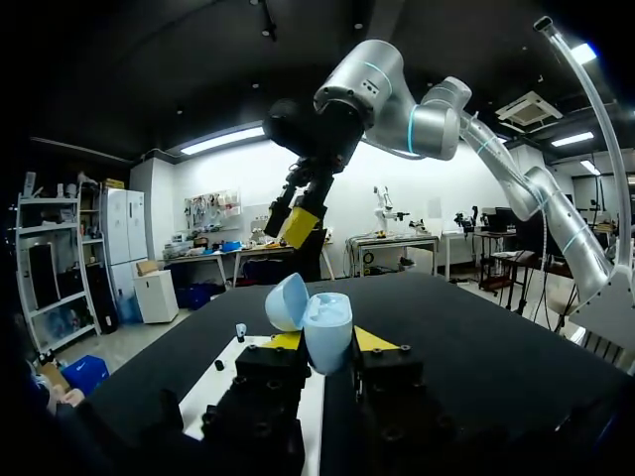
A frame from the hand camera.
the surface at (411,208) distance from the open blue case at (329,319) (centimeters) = 323
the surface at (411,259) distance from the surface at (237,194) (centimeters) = 287
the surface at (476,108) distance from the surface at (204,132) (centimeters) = 468
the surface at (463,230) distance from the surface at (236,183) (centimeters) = 353
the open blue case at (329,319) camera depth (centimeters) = 10
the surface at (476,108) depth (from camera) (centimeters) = 245
